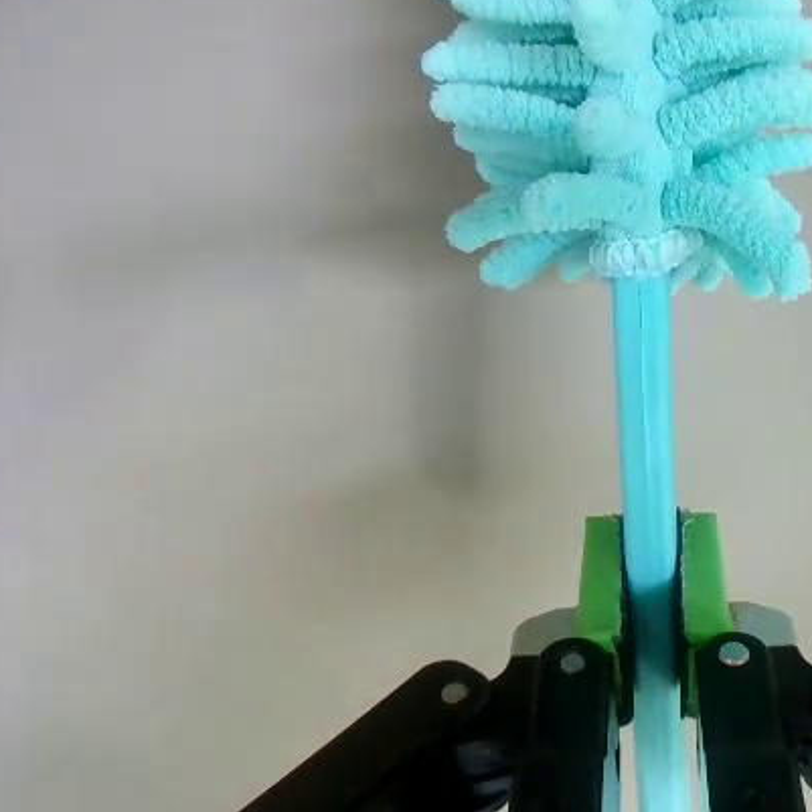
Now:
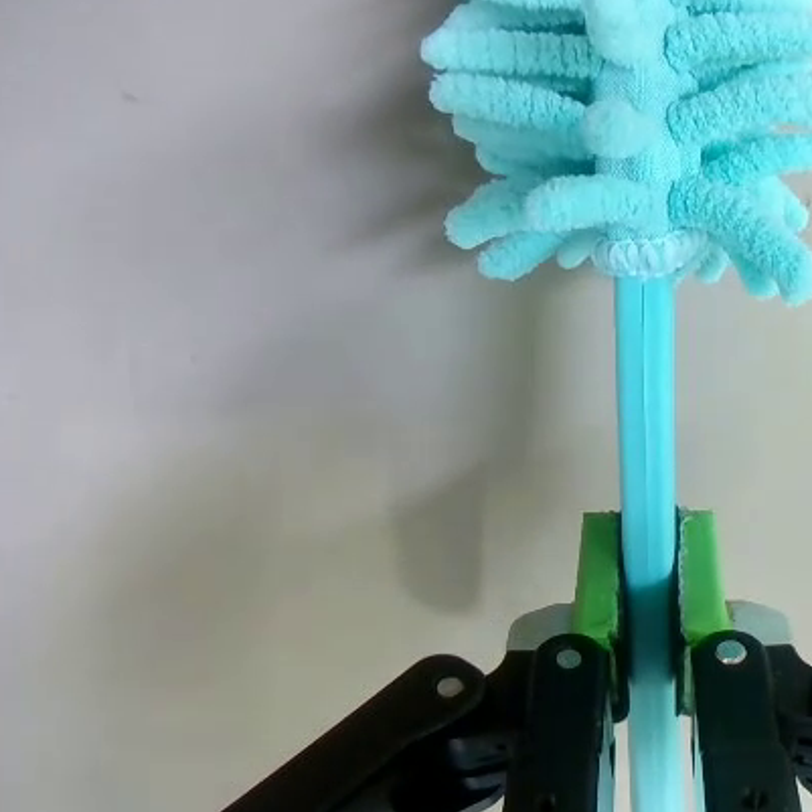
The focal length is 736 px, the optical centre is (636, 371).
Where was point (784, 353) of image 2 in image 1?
out of view
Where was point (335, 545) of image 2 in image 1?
out of view
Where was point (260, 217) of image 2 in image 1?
out of view
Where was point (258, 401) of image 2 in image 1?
out of view
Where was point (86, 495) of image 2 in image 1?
hidden
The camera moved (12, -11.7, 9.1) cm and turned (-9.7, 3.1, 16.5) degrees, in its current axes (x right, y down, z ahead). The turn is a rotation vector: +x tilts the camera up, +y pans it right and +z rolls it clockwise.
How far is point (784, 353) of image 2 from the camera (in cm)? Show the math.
Same point in image 1: out of view, so can't triangulate
Estimated depth ≈ 23.6 cm
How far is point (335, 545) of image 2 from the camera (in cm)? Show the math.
Same point in image 1: out of view, so can't triangulate
Estimated depth ≈ 17.7 cm
